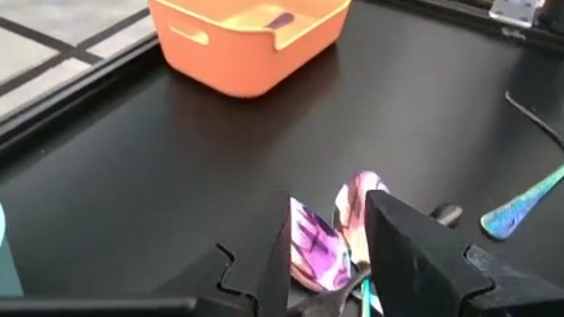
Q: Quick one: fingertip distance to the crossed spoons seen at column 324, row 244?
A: 15 cm.
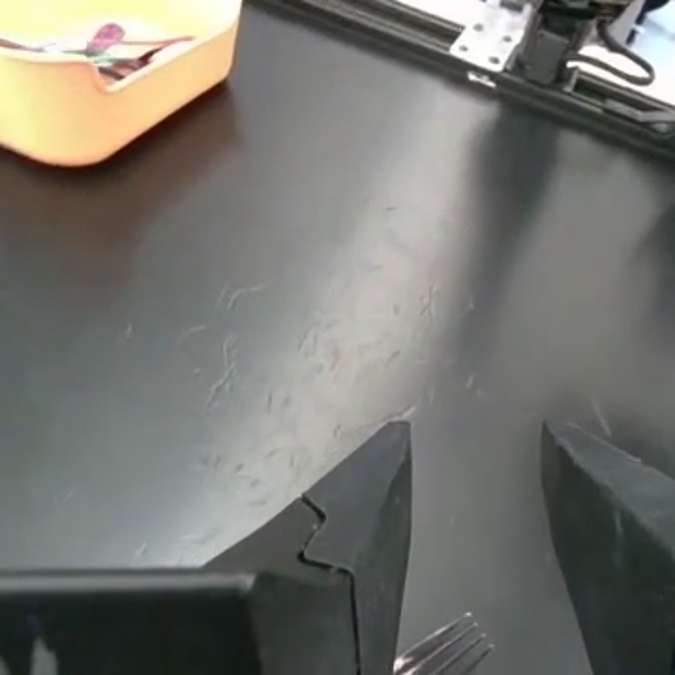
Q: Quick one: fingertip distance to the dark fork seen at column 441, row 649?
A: 18 cm.
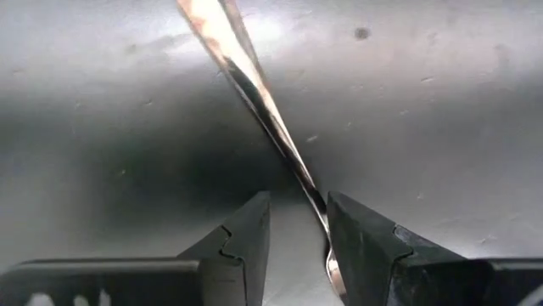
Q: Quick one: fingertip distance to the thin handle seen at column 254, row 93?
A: 5 cm.
